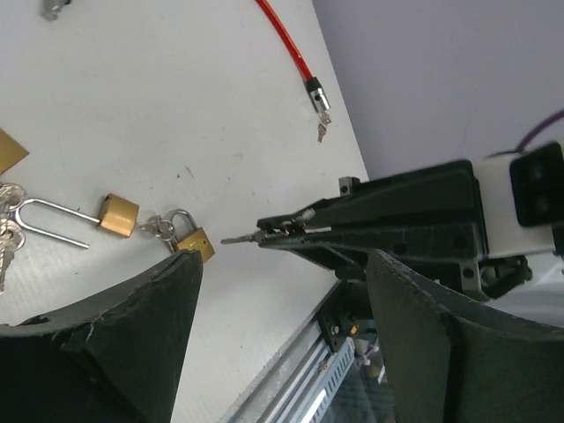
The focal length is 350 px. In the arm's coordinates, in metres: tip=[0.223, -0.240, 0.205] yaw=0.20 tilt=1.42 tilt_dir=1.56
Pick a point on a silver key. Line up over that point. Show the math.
Silver key: pixel (12, 238)
Spot straight below the gripper: (83, 301)
Error right in the picture ~ -0.056 m
Error up in the picture ~ 0.032 m
Picture right, in the arm's axes = (cos(yaw), sin(yaw)) = (cos(0.20), sin(0.20)) = (0.980, 0.199)
Picture up, in the arm's axes = (-sin(yaw), cos(yaw)) = (-0.199, 0.980)
Move = error right * picture right + error up * picture up = -0.056 * (0.980, 0.199) + 0.032 * (-0.199, 0.980) = (-0.061, 0.020) m
Goal = tip + move = (0.223, -0.240) + (-0.061, 0.020) = (0.162, -0.220) m
Distance to move = sqrt((-0.061)**2 + 0.020**2) = 0.064 m
Lined up before the move (within 0.02 m)? 0.064 >= 0.02, so no
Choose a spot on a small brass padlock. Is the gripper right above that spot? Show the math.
Small brass padlock: pixel (12, 153)
Spot straight below the gripper: (83, 301)
Error right in the picture ~ -0.075 m
Error up in the picture ~ 0.080 m
Picture right, in the arm's axes = (cos(yaw), sin(yaw)) = (cos(0.20), sin(0.20)) = (0.980, 0.199)
Picture up, in the arm's axes = (-sin(yaw), cos(yaw)) = (-0.199, 0.980)
Move = error right * picture right + error up * picture up = -0.075 * (0.980, 0.199) + 0.080 * (-0.199, 0.980) = (-0.089, 0.063) m
Goal = tip + move = (0.223, -0.240) + (-0.089, 0.063) = (0.134, -0.177) m
Distance to move = sqrt((-0.089)**2 + 0.063**2) = 0.109 m
Lined up (within 0.02 m)? 0.109 >= 0.02, so no
